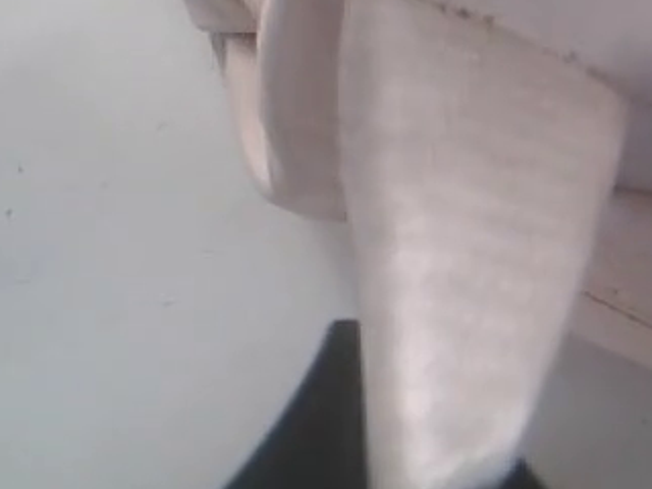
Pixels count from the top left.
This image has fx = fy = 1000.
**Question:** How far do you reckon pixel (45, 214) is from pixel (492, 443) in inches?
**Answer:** 9.0 in

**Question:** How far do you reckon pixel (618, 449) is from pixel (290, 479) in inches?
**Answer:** 7.5 in

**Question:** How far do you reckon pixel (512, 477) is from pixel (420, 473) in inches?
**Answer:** 0.3 in

